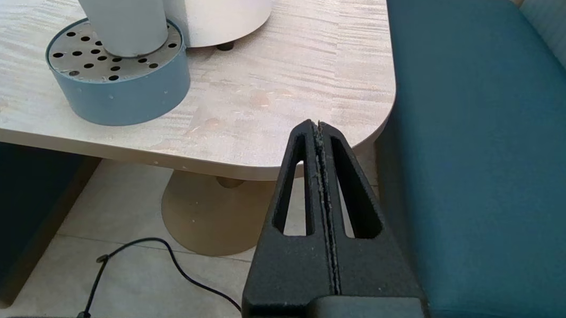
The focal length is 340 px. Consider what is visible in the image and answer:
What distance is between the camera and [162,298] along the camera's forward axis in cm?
89.6

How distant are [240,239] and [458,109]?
0.665m

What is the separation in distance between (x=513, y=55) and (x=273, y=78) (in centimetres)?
86.9

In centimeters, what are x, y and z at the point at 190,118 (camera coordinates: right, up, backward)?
(-8.5, 3.8, -31.9)

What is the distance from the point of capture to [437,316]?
1.748 ft

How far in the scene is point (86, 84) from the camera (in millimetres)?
276

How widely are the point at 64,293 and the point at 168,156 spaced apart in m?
0.848

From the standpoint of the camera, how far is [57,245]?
3.198ft

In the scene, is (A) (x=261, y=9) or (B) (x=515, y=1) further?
(B) (x=515, y=1)

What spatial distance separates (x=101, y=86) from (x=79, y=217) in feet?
2.995

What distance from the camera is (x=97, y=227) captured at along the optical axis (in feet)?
3.314

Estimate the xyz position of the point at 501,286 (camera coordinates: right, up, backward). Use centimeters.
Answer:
(33.6, -19.7, -52.3)

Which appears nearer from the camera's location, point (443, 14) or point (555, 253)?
point (555, 253)

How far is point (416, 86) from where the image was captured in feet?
2.683

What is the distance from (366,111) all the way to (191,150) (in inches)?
6.76

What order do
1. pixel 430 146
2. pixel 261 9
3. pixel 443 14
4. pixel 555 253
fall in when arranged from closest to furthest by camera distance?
pixel 261 9 < pixel 555 253 < pixel 430 146 < pixel 443 14

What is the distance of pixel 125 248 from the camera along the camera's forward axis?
0.976 meters

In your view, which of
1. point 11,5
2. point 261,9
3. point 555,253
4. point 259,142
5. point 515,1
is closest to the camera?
point 259,142

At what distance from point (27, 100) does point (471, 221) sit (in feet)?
2.149

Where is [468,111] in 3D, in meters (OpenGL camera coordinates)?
(0.426, 0.110, -0.769)

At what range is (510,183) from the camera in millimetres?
645

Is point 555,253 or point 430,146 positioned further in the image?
point 430,146

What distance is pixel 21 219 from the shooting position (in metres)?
0.838
